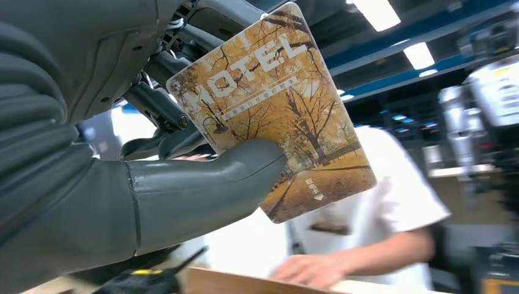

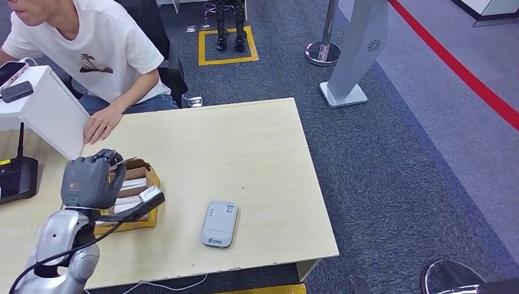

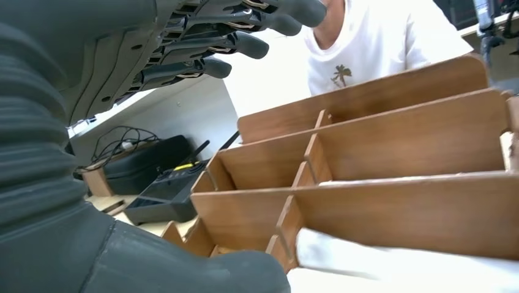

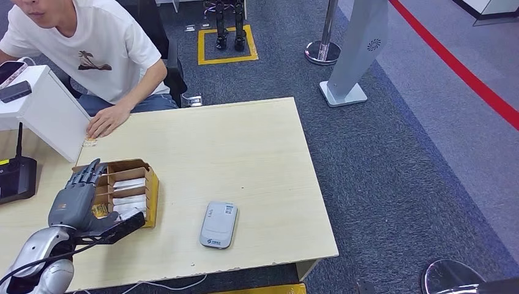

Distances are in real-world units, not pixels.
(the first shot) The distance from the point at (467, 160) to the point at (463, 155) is 0.04 m.
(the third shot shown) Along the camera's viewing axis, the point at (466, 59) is 0.14 m out.
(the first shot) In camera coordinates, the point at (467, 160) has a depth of 1.63 m.
